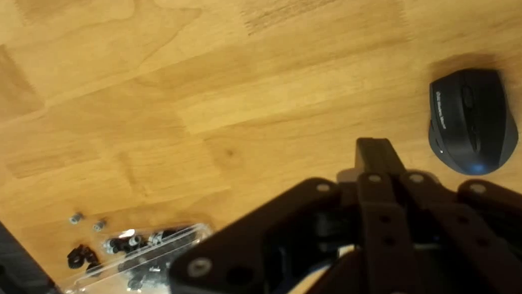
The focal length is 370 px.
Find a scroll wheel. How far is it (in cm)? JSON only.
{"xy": [466, 91], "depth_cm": 29.5}
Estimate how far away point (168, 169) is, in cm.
43.2
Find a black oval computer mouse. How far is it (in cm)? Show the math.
Location: (474, 128)
Endpoints: (452, 73), (486, 173)
Size in pixels = sqrt((486 - 452)**2 + (173 - 73)**2) = 106 px
True size ~ 8.8 cm
Distance from the camera = focal length * true size / size in pixels = 370 * 8.8 / 106 = 30.7 cm
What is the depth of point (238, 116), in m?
0.376
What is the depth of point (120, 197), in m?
0.474
